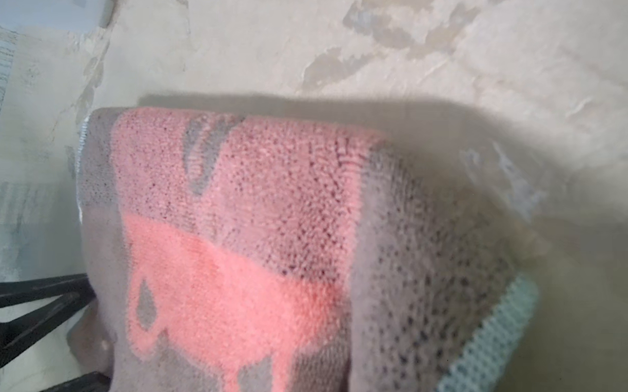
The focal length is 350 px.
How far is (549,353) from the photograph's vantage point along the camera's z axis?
76 mm

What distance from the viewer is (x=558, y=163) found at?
7.4cm

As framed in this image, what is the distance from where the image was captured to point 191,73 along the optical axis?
0.199 meters

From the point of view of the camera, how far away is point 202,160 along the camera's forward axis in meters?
0.142

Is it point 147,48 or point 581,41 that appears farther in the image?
point 147,48

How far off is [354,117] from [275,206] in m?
0.038

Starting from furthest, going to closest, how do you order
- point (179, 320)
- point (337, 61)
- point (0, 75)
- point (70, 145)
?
point (0, 75)
point (70, 145)
point (179, 320)
point (337, 61)

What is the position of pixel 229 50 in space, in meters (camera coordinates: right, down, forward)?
(-0.040, -0.067, 0.175)

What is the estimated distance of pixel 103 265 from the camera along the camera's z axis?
21.8 centimetres

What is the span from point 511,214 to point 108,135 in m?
0.207

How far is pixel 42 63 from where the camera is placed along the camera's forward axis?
0.420m

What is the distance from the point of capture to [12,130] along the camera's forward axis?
1.587 feet

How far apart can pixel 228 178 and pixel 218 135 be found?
0.017 meters

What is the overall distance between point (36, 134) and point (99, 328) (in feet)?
0.881

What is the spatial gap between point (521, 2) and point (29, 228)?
44.1 centimetres

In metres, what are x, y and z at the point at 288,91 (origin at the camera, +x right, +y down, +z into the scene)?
(-0.010, -0.040, 0.143)

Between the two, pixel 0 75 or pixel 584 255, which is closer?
pixel 584 255

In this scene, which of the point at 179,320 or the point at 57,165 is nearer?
the point at 179,320

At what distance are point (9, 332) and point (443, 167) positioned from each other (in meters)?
0.268

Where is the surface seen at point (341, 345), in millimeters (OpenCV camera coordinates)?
(9, 39, 101)

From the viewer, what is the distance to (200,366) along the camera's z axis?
0.490 ft

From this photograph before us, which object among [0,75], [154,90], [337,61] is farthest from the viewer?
[0,75]

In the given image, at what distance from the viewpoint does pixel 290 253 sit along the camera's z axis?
11.1 centimetres
